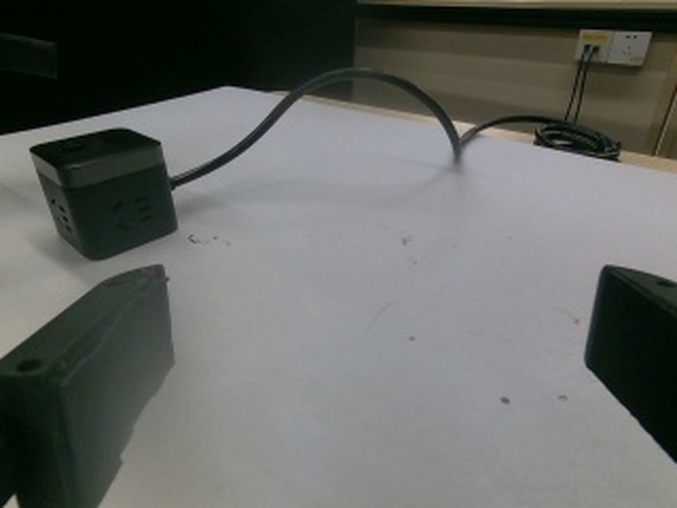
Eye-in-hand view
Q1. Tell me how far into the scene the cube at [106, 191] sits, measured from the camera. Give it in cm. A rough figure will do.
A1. around 25 centimeters

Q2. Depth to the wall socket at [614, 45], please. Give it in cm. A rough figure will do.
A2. around 121 centimeters

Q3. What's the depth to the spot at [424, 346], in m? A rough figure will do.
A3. around 0.20 meters

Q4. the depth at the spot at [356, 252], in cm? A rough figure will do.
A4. around 27 centimeters

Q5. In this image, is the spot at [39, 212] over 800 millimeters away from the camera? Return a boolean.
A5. false

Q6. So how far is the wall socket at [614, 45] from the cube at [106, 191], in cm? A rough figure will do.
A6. around 138 centimeters

